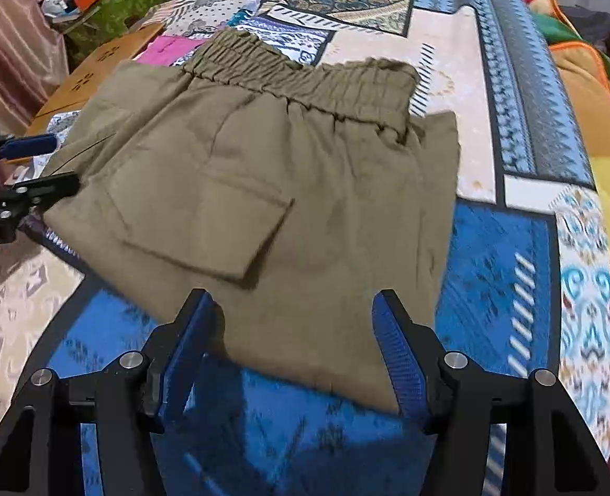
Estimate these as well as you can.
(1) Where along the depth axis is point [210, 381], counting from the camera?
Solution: Its depth is about 12 cm.
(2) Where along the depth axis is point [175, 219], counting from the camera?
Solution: Its depth is about 14 cm.
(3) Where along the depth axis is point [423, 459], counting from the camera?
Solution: Its depth is about 10 cm.
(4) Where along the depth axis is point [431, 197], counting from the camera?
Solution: Its depth is about 16 cm.
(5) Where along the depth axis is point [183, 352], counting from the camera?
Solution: Its depth is about 8 cm.
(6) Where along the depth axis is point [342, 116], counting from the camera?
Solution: Its depth is about 17 cm.
